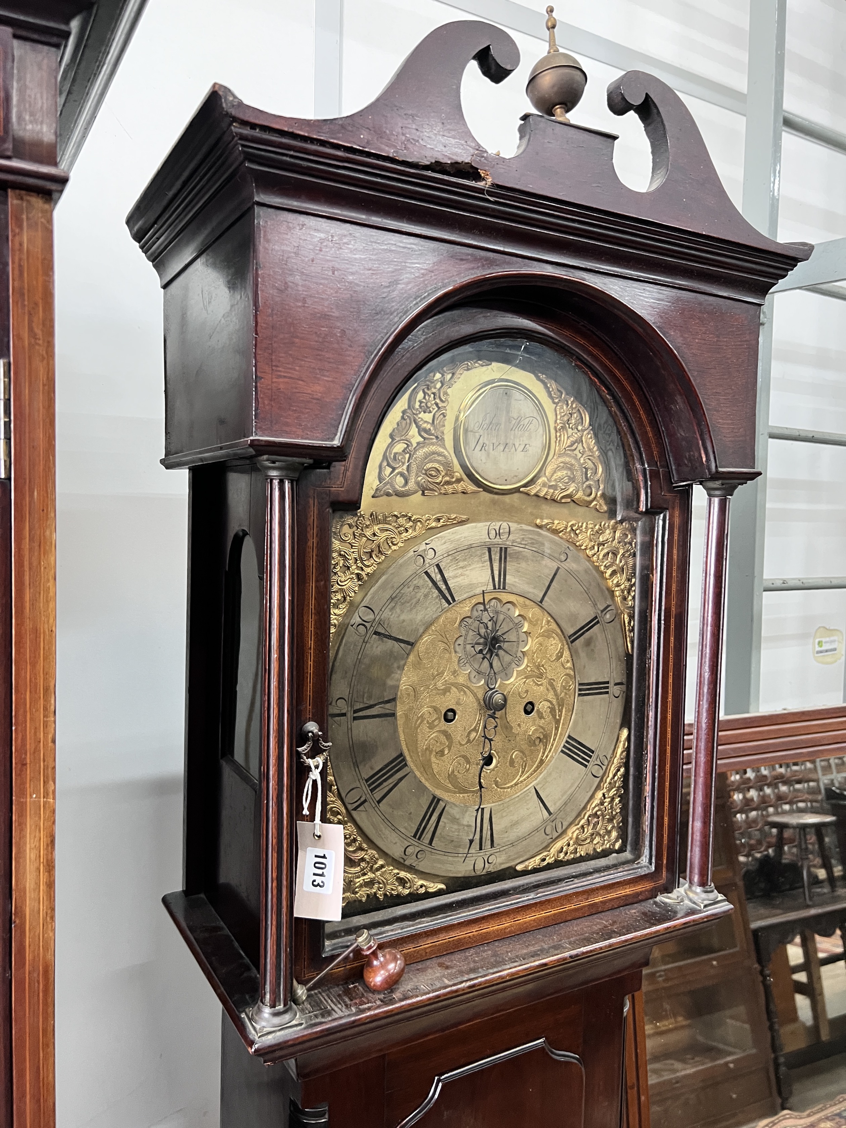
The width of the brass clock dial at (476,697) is two hundred eighty millimetres.
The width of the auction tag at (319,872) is thirty-three millimetres.
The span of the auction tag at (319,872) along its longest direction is sixty-nine millimetres.
